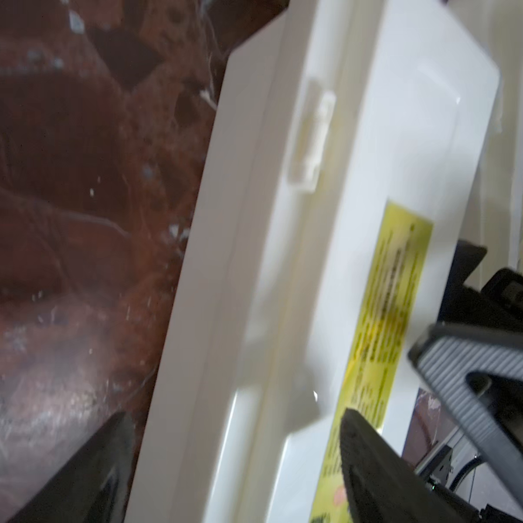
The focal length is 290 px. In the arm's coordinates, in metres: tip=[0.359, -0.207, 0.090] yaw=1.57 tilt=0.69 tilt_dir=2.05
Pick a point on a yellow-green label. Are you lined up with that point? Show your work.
Yellow-green label: pixel (406, 229)
Going straight down, the gripper lands at: (232, 423)
Error right in the picture ≈ 0.065 m
Error up in the picture ≈ 0.058 m
Picture right, in the arm's axes = (cos(yaw), sin(yaw)) = (cos(1.57), sin(1.57)) = (0.001, 1.000)
Picture up, in the arm's axes = (-sin(yaw), cos(yaw)) = (-1.000, 0.001)
Move = error right × picture right + error up × picture up = 0.065 × (0.001, 1.000) + 0.058 × (-1.000, 0.001) = (-0.058, 0.065) m
Target = tip + move = (0.359, -0.207) + (-0.058, 0.065) = (0.301, -0.142) m
Length of the move = √((-0.058)² + 0.065²) = 0.087 m
Lined up (within 0.02 m)? 0.087 ≥ 0.02, so no
